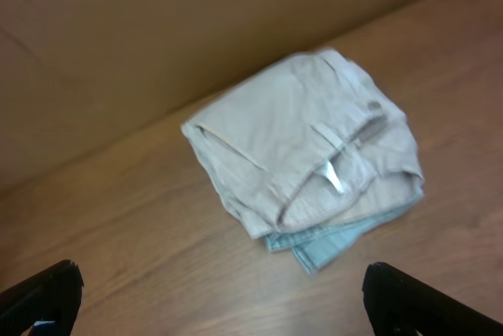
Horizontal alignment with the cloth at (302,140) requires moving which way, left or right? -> right
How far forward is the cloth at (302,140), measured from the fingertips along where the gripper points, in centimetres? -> 32.2
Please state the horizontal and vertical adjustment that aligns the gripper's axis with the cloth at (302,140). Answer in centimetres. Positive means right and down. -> (10.8, 6.8)
